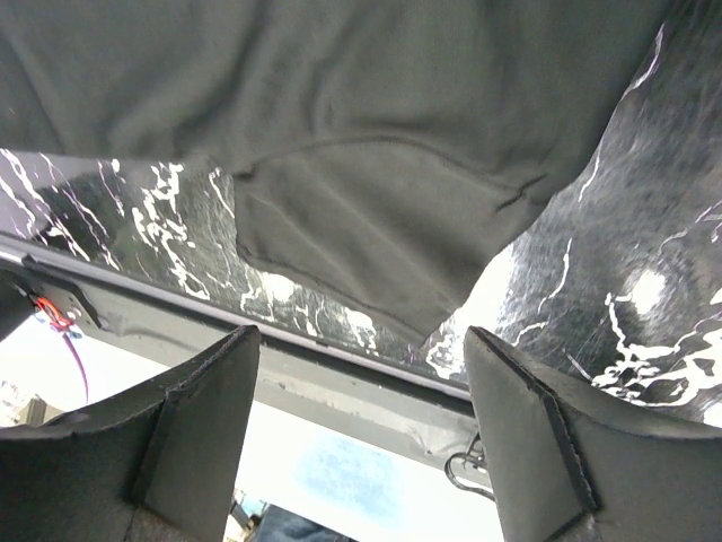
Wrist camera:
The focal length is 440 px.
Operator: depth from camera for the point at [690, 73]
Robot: It's about 14.4 centimetres away.
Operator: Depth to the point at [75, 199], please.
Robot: Approximately 33.6 centimetres.
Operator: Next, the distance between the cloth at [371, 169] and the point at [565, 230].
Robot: Just about 9.6 centimetres.
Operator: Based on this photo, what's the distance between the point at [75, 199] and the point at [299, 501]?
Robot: It's about 60.3 centimetres.
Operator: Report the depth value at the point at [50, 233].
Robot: Somewhere near 39.1 centimetres.
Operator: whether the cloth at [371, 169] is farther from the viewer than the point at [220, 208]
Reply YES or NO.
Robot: NO.
